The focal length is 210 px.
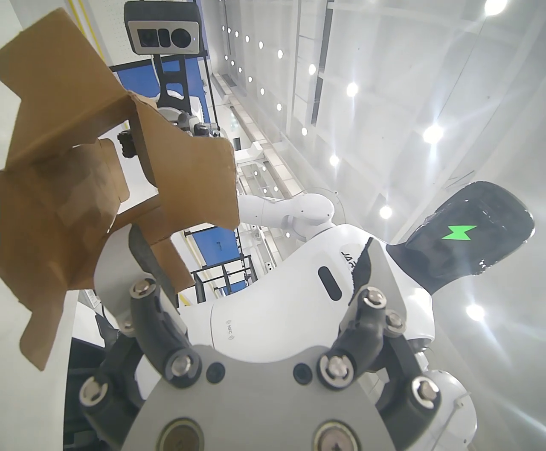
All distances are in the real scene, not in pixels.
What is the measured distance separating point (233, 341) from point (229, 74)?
845.7 cm

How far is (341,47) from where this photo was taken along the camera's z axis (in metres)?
3.83

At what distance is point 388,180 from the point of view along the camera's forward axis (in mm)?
4187

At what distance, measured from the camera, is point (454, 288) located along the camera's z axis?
3.23 meters

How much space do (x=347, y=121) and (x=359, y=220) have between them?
2.31 m

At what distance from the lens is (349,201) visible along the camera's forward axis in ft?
16.82

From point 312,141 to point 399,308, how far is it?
6054mm

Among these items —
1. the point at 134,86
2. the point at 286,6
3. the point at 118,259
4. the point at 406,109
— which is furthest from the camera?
the point at 286,6

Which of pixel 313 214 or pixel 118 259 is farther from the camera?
pixel 313 214

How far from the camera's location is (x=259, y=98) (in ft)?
21.50

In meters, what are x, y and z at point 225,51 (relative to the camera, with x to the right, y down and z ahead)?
(-1.146, -5.663, 6.249)

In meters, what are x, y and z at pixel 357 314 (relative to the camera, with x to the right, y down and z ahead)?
(0.035, 0.030, 0.072)

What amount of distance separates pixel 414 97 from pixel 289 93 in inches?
125.81

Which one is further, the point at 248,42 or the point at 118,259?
the point at 248,42

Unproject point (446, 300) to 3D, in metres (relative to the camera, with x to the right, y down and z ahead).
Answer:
(3.268, 1.260, 3.406)

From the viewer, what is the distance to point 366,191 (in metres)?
4.68

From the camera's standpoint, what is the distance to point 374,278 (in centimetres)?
9.1

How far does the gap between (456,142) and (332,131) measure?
242.1cm

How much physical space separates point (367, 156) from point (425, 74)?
165.0 centimetres

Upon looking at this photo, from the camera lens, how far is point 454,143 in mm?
3157

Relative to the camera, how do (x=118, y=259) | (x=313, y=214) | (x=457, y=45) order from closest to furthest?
(x=118, y=259), (x=313, y=214), (x=457, y=45)

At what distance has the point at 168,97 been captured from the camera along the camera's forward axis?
0.25 metres

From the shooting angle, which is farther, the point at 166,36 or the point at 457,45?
the point at 457,45
